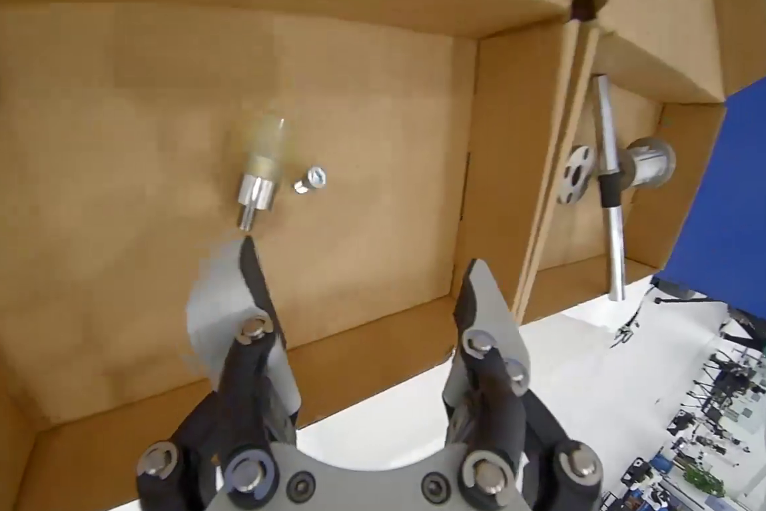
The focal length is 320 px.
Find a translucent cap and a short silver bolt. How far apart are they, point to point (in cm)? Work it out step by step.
Translucent cap: at (260, 172), depth ≈ 15.9 cm
Short silver bolt: at (312, 178), depth ≈ 18.0 cm
Gap in the image plane ≈ 2.3 cm
Depth gap = 18.0 − 15.9 = 2.1 cm
Straight-line distance = √(gap in the image plane² + depth gap²) = √(2.3² + 2.1²) = 3.1 cm
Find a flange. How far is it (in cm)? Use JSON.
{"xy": [649, 164], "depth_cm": 31.5}
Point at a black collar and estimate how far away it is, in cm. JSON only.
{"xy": [611, 194], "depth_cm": 30.2}
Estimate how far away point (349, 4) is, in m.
0.149
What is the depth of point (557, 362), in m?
0.510
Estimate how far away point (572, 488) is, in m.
0.066
